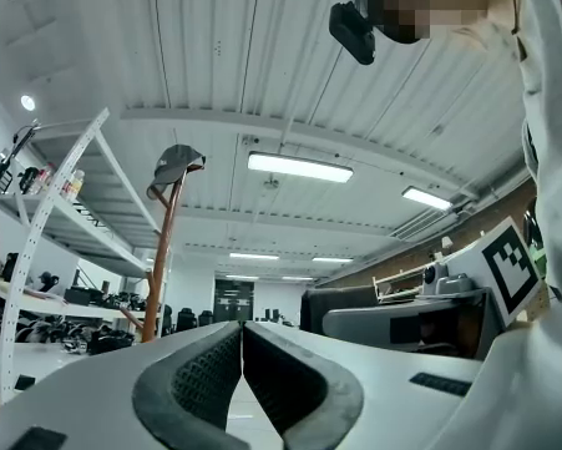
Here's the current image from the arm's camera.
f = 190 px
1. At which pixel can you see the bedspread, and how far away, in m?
I can't tell, because I don't see any bedspread.
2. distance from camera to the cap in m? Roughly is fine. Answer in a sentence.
It's 0.6 m away.
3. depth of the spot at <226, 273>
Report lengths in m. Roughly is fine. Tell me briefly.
4.7 m or so.
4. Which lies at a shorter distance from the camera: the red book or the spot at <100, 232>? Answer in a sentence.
The camera can't see the red book from here.
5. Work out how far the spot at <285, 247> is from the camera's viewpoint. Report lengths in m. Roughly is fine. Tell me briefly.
About 4.7 m.
